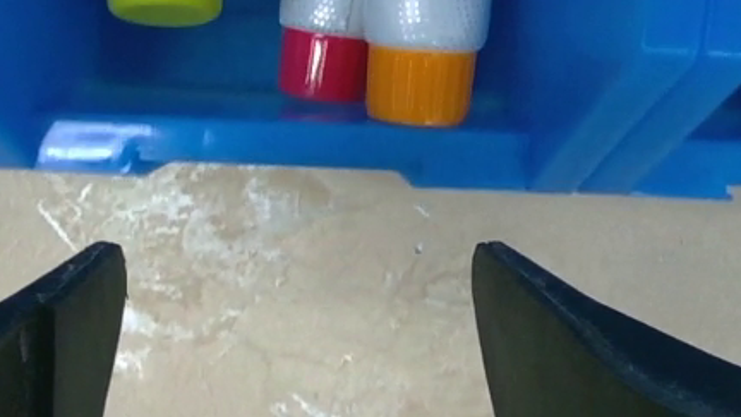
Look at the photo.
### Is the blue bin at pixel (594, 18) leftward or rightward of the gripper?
Right.

